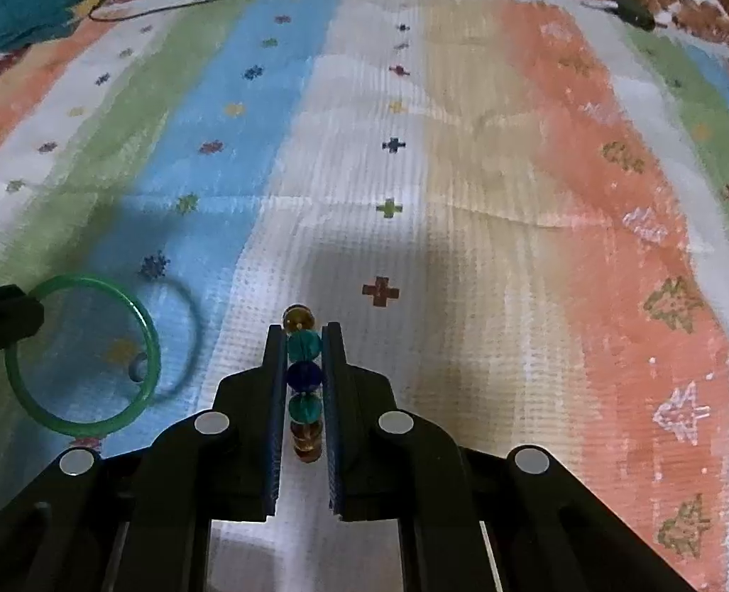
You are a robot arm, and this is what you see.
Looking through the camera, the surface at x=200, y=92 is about 35 cm away.
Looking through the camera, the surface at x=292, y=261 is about 25 cm away.
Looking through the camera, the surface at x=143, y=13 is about 48 cm away.
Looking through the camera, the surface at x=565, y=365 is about 22 cm away.
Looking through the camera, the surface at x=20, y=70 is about 43 cm away.
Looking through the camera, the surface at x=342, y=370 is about 10 cm away.
